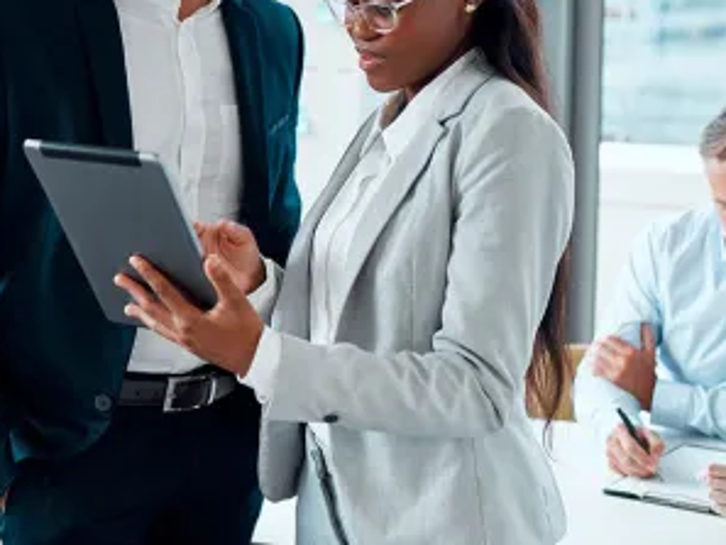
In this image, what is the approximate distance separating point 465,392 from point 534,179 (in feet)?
0.76

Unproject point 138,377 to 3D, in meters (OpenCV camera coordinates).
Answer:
(-0.29, 0.14, 1.81)

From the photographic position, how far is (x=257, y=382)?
4.92ft

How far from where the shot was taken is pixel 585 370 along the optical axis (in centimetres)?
284

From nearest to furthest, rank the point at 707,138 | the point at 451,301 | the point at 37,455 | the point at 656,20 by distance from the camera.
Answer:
1. the point at 451,301
2. the point at 37,455
3. the point at 707,138
4. the point at 656,20

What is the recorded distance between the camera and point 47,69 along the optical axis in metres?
1.73

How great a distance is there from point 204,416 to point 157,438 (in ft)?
0.23

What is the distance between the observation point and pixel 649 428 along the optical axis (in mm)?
2542

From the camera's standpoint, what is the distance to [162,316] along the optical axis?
154cm

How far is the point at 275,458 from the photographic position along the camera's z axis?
1727mm

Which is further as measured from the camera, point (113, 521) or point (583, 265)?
point (583, 265)

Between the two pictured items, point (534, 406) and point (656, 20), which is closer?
point (534, 406)

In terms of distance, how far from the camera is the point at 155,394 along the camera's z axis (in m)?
1.81

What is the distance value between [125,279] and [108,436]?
329mm

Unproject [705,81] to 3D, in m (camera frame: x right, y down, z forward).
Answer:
(0.90, -0.50, 3.75)

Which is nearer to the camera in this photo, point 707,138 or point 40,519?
point 40,519

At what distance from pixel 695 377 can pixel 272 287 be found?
1.32m

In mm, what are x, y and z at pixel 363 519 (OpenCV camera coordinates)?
(-1, 271, 1567)

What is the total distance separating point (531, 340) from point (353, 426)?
0.70 feet

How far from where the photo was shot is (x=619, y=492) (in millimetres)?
2280

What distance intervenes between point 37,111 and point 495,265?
63 cm

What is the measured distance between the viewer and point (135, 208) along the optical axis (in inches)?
58.4

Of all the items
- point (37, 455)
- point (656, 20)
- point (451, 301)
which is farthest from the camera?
point (656, 20)
